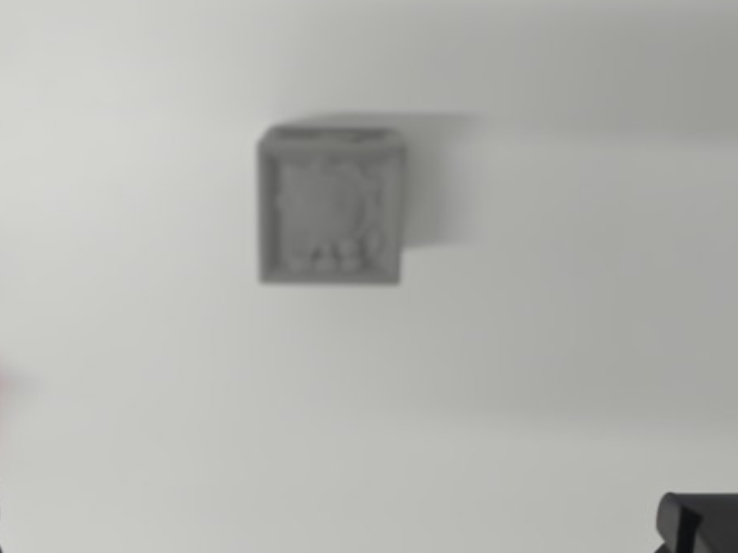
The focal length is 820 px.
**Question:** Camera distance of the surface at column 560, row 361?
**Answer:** 38.0 centimeters or so.

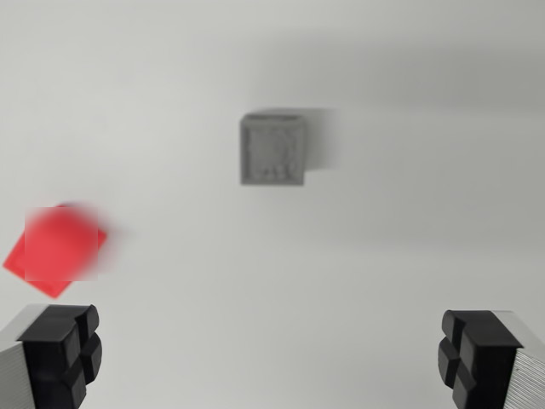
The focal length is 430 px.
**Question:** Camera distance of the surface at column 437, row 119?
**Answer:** 40.0 centimeters or so.

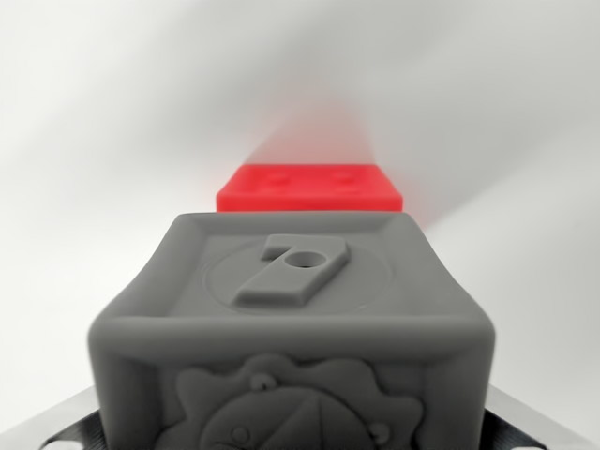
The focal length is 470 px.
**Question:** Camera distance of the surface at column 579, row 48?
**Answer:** 17.3 centimeters or so.

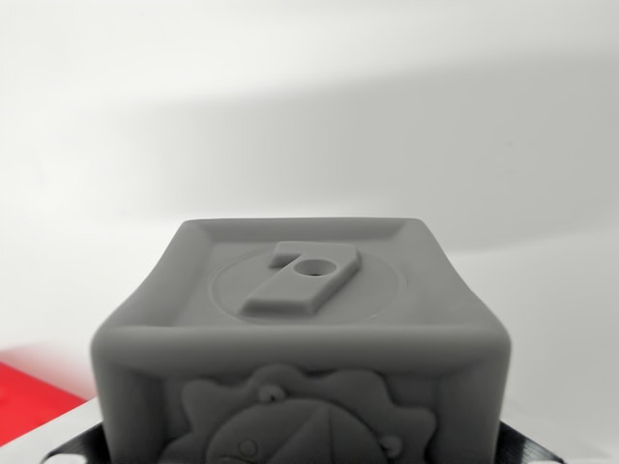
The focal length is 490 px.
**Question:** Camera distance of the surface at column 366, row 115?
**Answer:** 18.9 centimeters or so.

